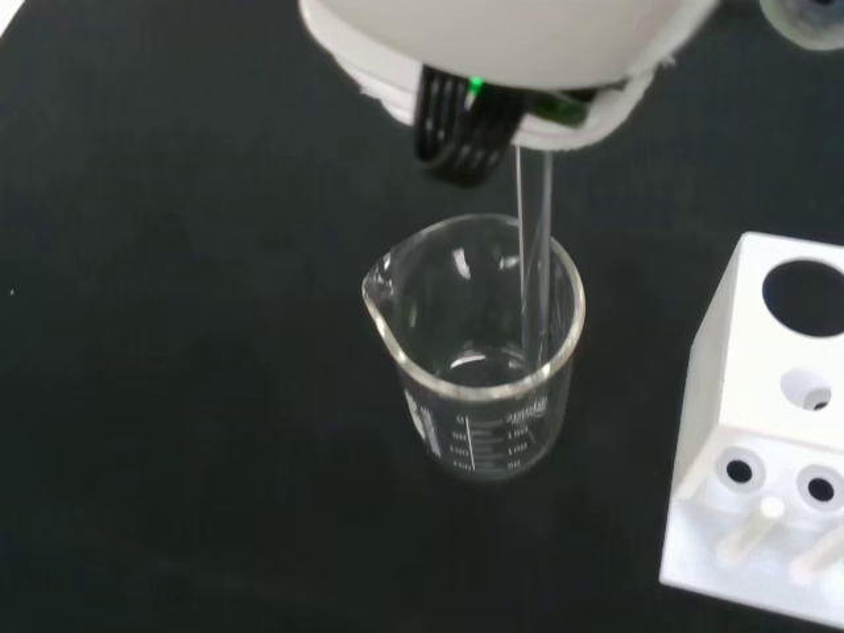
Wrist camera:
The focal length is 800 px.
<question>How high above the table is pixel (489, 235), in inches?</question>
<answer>3.5</answer>
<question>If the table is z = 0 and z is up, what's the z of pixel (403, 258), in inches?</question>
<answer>3.6</answer>
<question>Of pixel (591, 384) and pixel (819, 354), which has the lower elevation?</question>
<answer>pixel (591, 384)</answer>
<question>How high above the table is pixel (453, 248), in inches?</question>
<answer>3.4</answer>
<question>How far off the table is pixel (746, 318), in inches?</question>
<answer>3.5</answer>
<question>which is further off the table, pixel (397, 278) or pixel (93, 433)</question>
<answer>pixel (397, 278)</answer>
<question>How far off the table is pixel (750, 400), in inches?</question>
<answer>3.5</answer>
